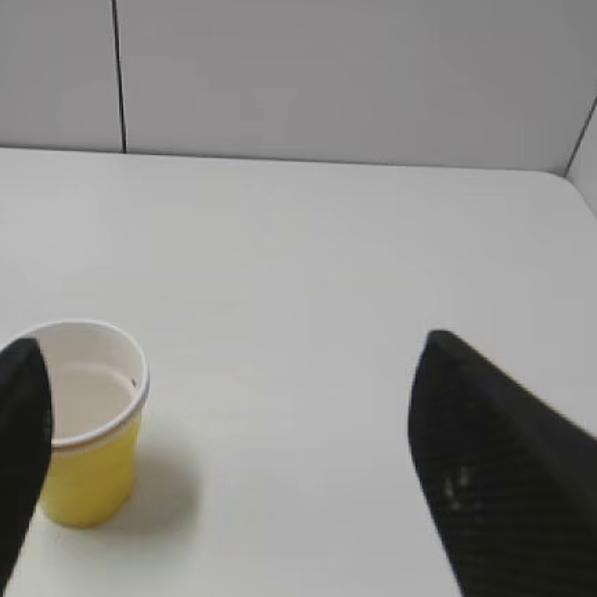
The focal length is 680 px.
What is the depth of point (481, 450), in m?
0.096
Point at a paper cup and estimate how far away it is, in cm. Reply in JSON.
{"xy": [96, 366], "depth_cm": 32.7}
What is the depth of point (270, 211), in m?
0.531
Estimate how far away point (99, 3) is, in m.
0.514
